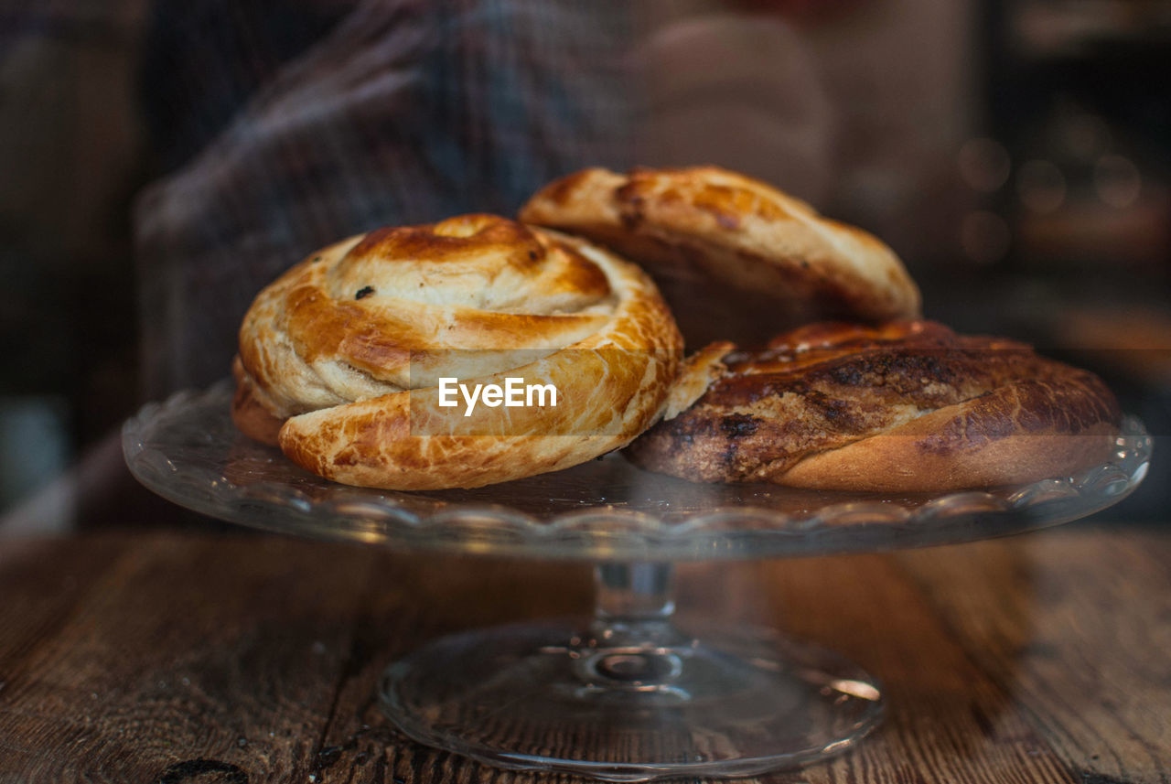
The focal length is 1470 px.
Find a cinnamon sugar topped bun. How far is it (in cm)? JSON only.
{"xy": [465, 330], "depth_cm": 38.9}
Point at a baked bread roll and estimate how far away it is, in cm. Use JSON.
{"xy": [883, 412], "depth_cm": 39.7}
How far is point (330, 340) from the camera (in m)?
0.39
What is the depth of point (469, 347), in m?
0.39
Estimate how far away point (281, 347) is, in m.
0.41
